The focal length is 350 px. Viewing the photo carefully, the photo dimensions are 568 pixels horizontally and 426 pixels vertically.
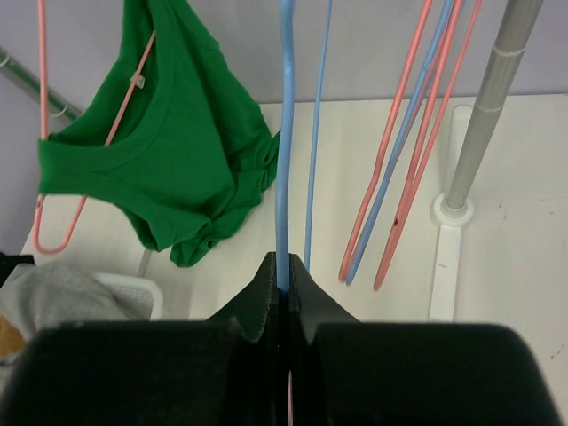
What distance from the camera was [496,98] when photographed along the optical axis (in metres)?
0.29

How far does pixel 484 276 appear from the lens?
48.3 centimetres

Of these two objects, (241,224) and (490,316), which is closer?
(490,316)

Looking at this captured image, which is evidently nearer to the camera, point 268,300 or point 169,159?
point 268,300

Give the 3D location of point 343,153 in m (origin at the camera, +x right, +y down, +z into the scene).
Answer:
(0.098, -0.113, 0.614)

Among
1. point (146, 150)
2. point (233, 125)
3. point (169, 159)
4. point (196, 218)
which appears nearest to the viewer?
point (146, 150)

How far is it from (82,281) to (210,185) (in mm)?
228

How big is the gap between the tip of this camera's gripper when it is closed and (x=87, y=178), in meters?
0.26

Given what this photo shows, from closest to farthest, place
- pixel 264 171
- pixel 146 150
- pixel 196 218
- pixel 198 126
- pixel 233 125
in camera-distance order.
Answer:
pixel 146 150 < pixel 198 126 < pixel 196 218 < pixel 233 125 < pixel 264 171

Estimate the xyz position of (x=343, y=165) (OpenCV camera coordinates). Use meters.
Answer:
(0.096, -0.089, 0.604)

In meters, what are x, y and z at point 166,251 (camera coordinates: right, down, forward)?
(-0.216, 0.062, 0.620)

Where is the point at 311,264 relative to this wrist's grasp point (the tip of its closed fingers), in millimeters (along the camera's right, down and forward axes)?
(40, 55, 400)

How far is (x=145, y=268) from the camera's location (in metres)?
0.62

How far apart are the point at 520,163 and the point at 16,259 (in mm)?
796

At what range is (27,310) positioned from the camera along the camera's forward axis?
445 millimetres

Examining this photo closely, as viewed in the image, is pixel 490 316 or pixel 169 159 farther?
pixel 490 316

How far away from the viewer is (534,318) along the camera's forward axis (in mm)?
450

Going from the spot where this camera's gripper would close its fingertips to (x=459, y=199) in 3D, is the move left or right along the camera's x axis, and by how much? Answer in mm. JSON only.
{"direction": "right", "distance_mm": 231}

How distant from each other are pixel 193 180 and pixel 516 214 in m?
0.47

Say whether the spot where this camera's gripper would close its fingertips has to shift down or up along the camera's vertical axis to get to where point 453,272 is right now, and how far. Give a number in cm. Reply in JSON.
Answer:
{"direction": "down", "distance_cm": 5.7}

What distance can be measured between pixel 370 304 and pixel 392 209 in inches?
6.06

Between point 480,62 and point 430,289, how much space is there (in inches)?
14.11

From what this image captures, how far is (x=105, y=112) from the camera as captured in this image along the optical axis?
0.34 metres

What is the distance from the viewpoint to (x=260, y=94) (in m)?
0.68

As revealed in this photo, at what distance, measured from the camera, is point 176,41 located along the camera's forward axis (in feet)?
1.28

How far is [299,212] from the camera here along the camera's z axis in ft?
1.93

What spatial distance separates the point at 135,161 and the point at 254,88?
0.37m
